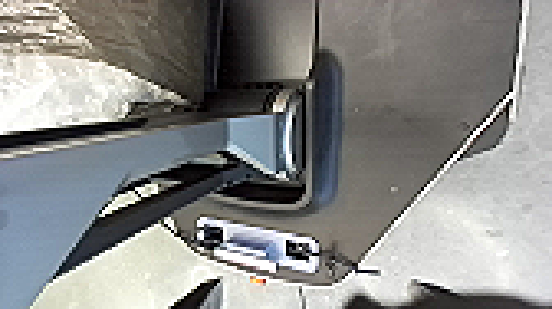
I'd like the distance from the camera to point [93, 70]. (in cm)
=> Roughly 26.9 cm.
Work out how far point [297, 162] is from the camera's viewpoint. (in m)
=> Roughly 0.374 m.
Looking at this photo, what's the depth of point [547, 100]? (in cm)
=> Roughly 53.1 cm.
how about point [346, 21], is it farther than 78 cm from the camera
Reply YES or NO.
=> NO.
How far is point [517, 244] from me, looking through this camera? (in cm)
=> Roughly 60.0 cm.
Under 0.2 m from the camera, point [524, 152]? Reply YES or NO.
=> NO.
